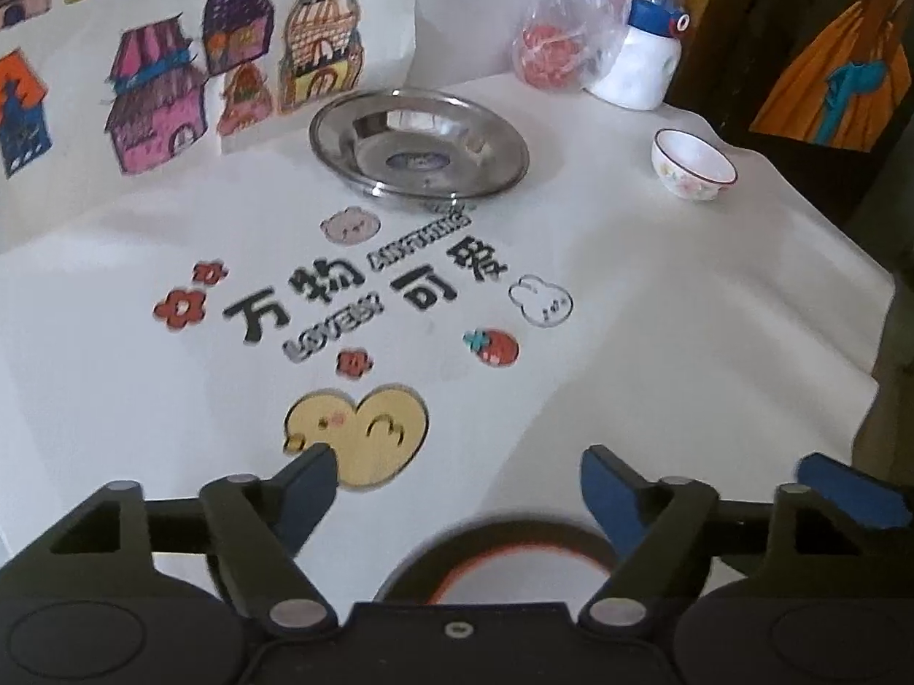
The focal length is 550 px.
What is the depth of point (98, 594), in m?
0.054
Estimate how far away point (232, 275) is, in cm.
30.6
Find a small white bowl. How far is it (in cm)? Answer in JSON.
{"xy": [693, 164], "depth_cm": 47.7}
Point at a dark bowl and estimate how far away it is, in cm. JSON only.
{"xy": [504, 559], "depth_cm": 17.9}
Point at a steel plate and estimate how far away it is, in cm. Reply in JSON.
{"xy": [420, 143], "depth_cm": 41.9}
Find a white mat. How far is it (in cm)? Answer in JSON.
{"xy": [672, 333], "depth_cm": 34.8}
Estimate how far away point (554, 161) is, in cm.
45.9
